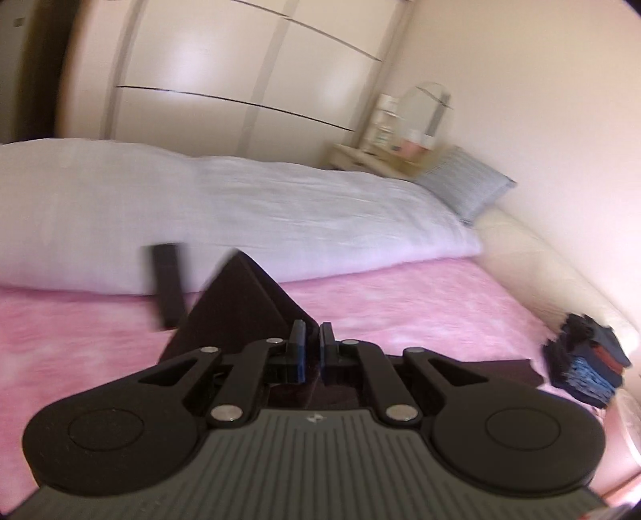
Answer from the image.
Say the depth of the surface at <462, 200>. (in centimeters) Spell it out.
One hundred twenty-two centimetres

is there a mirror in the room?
yes, there's a mirror near the wardrobe, behind the bed.

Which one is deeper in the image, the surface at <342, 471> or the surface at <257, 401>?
The surface at <257, 401>

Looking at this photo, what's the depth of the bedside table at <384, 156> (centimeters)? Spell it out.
One hundred eighty-two centimetres

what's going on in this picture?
a black gripper is holding a piece of dark cloth over a bed with a pink sheet, with a stack of folded clothes off to the right and a pale wardrobe in the background.

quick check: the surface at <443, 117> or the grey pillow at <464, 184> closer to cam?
The grey pillow at <464, 184>

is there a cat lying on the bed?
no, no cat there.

